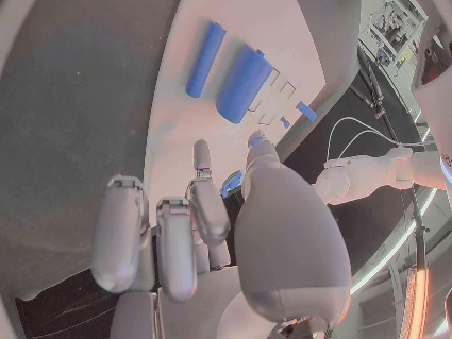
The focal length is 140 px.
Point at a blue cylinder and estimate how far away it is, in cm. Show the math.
Location: (250, 70)
Edges: (222, 115), (260, 52)
Size in the image = sqrt((260 - 222)^2 + (115 - 52)^2) = 74 px
True size ≈ 6.0 cm
Depth = focal length * true size / size in the image = 140 * 6.0 / 74 = 11.4 cm
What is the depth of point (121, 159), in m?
0.124
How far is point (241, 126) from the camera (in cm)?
22.5
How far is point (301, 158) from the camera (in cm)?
75.3
